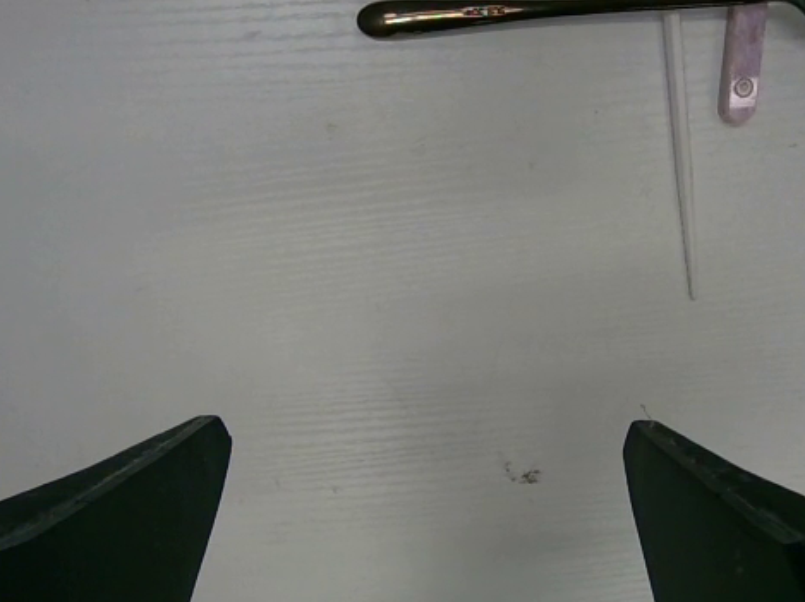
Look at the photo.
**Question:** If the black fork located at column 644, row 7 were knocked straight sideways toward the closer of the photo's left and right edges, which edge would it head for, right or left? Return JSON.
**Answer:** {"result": "right"}

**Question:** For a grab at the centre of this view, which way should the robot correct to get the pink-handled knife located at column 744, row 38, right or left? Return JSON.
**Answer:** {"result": "right"}

